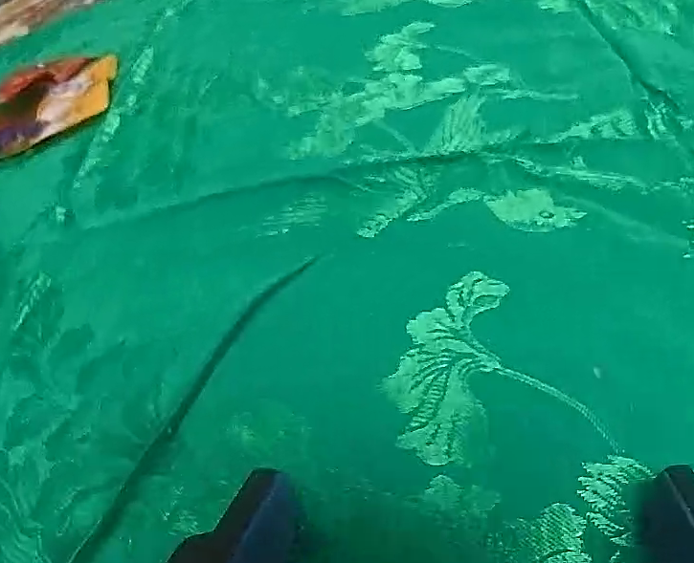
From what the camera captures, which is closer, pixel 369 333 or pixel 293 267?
pixel 369 333

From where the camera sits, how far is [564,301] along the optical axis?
0.147 metres

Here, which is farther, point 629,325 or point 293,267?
point 293,267

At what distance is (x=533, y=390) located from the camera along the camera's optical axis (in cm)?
13.1

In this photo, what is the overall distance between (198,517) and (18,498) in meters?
0.060

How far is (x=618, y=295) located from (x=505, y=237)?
0.038 meters

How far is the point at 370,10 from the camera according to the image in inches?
12.03

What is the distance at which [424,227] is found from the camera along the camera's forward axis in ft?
0.577

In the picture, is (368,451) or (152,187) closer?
(368,451)

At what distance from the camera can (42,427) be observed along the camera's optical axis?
0.506 feet

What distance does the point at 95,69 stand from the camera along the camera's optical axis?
0.325 meters

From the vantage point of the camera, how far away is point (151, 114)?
0.881 feet

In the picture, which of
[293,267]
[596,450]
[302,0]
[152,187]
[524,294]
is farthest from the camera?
[302,0]

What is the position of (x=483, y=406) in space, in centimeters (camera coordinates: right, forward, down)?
(3.1, 13.1, 2.9)

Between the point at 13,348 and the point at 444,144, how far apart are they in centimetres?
16.6

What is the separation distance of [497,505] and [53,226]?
0.201 meters

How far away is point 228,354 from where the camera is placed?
0.517ft

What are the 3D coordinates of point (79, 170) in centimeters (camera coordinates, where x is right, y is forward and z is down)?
(-12.4, 24.9, -5.1)

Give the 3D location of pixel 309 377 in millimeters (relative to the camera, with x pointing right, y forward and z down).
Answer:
(-10, 147, 24)

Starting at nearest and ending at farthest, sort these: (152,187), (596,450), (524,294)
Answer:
(596,450) < (524,294) < (152,187)

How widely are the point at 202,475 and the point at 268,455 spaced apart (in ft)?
0.058

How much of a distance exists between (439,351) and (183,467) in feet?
0.232

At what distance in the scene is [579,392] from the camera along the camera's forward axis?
12.8 cm
